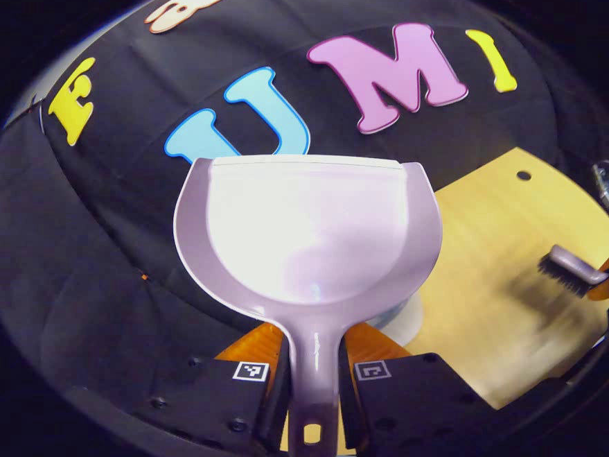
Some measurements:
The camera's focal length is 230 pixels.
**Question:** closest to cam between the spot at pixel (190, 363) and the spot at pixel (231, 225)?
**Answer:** spot at pixel (190, 363)

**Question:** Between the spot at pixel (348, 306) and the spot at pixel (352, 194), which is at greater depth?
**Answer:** spot at pixel (352, 194)

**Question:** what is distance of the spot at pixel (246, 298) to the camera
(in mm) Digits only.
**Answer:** 130

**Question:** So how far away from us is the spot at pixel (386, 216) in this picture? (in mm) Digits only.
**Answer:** 162

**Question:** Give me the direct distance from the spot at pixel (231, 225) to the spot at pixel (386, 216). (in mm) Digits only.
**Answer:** 117

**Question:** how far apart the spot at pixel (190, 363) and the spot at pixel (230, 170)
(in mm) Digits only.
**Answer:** 154

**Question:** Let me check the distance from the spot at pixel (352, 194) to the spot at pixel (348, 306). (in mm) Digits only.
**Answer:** 93

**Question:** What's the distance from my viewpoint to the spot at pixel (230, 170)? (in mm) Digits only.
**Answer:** 167

